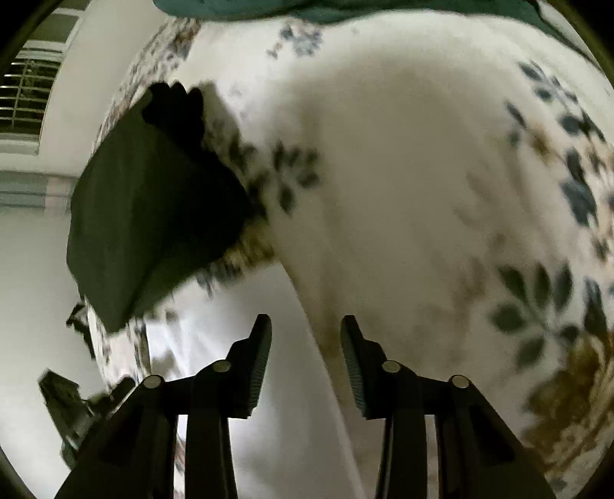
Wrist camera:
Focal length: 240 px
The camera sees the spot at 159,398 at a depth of six centimetres.
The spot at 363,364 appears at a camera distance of eight centimetres.
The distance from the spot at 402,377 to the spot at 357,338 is three centimetres.
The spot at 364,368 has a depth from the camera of eight centimetres.
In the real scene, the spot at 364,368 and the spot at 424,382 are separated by two centimetres, point to point.
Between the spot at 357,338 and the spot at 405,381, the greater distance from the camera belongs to the spot at 357,338.
